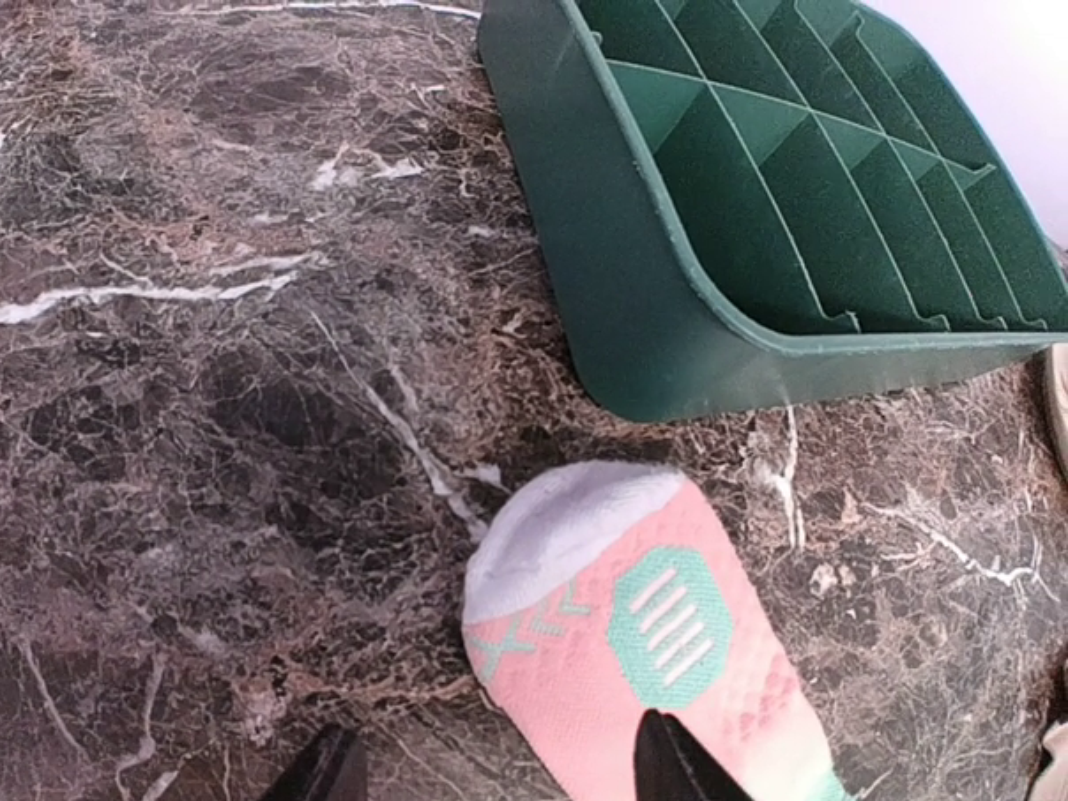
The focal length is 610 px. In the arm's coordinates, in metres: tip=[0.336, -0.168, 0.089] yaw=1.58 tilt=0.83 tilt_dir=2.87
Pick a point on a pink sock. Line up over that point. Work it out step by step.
Pink sock: pixel (614, 609)
Going straight down, the gripper lands at: (418, 705)
Offset right in the image ~ 0.058 m
Offset up in the image ~ 0.027 m
Image right, in the arm's axes = (cos(yaw), sin(yaw)) = (cos(1.58), sin(1.58)) = (-0.009, 1.000)
Image up, in the arm's axes = (-sin(yaw), cos(yaw)) = (-1.000, -0.009)
Move = offset right * image right + offset up * image up = 0.058 * (-0.009, 1.000) + 0.027 * (-1.000, -0.009) = (-0.028, 0.058) m
Target = tip + move = (0.336, -0.168) + (-0.028, 0.058) = (0.308, -0.110) m
Length of the move = sqrt((-0.028)**2 + 0.058**2) = 0.064 m
Lined up before moving (within 0.02 m)? 0.064 >= 0.02, so no
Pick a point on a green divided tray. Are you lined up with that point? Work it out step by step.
Green divided tray: pixel (778, 216)
Going straight down, the gripper lands at: (418, 705)
Offset right in the image ~ 0.100 m
Offset up in the image ~ 0.140 m
Image right, in the arm's axes = (cos(yaw), sin(yaw)) = (cos(1.58), sin(1.58)) = (-0.009, 1.000)
Image up, in the arm's axes = (-sin(yaw), cos(yaw)) = (-1.000, -0.009)
Move = offset right * image right + offset up * image up = 0.100 * (-0.009, 1.000) + 0.140 * (-1.000, -0.009) = (-0.141, 0.099) m
Target = tip + move = (0.336, -0.168) + (-0.141, 0.099) = (0.195, -0.069) m
Length of the move = sqrt((-0.141)**2 + 0.099**2) = 0.172 m
Lined up (within 0.02 m)? 0.172 >= 0.02, so no
